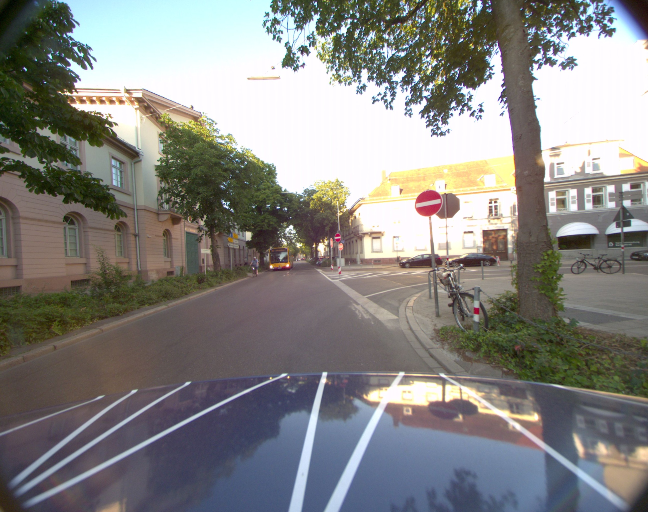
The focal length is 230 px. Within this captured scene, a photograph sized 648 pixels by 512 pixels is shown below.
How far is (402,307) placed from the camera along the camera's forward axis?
6.92 m

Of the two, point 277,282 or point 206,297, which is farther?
point 277,282

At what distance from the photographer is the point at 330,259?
33021mm

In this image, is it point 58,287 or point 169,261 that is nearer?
point 58,287

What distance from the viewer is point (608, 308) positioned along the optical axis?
4967mm

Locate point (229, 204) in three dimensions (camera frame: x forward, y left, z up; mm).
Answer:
(18359, 7722, 4347)

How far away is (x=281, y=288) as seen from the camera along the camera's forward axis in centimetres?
1245

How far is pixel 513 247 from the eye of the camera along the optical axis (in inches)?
1012

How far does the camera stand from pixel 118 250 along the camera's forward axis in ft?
50.4

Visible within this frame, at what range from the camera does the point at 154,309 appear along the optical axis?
321 inches

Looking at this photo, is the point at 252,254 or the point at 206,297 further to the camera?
the point at 252,254

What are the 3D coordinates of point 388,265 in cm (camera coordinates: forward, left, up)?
(2887, -796, -87)

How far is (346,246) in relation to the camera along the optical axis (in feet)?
143

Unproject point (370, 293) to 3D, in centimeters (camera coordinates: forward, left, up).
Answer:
(956, -189, -146)

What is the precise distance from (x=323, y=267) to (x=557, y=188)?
27.7 metres

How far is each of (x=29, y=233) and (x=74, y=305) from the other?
632 cm

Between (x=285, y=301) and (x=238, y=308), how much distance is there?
5.49 feet

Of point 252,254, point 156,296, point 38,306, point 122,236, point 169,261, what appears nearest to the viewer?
point 38,306

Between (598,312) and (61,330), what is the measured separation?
11.9 m

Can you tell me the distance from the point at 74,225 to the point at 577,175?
139ft

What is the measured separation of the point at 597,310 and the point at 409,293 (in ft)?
16.3

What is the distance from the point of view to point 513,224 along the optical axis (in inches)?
1009

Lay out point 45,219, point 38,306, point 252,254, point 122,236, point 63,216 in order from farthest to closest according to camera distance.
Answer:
point 252,254 > point 122,236 > point 63,216 > point 45,219 > point 38,306
